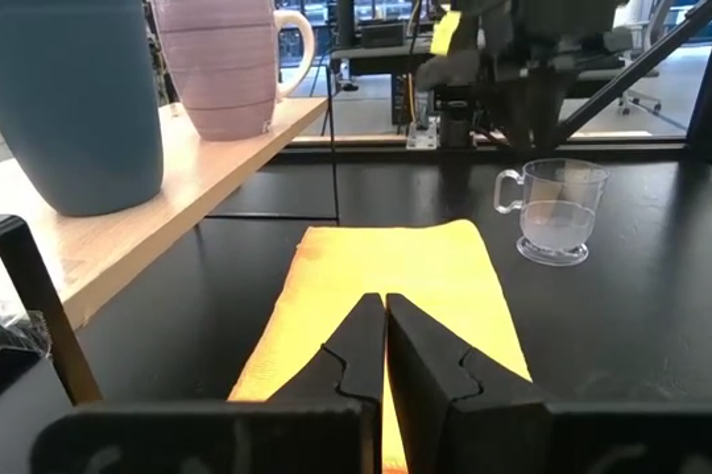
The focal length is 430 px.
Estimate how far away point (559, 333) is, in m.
0.317
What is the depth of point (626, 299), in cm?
34.7
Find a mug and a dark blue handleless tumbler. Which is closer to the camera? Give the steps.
Mug: at (562, 183), depth ≈ 37.8 cm
Dark blue handleless tumbler: at (53, 54), depth ≈ 16.6 cm
Comparison: 16.6 < 37.8
Answer: dark blue handleless tumbler
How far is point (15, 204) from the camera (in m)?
0.221
